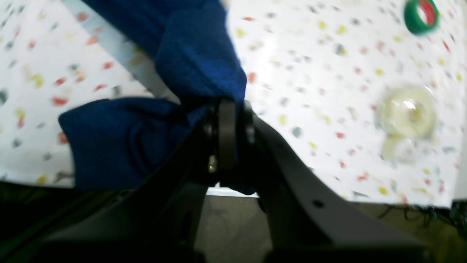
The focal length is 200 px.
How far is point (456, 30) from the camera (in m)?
0.267
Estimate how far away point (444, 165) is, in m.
0.276
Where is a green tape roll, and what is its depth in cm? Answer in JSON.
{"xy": [420, 11], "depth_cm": 24.6}
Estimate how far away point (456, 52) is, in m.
0.268
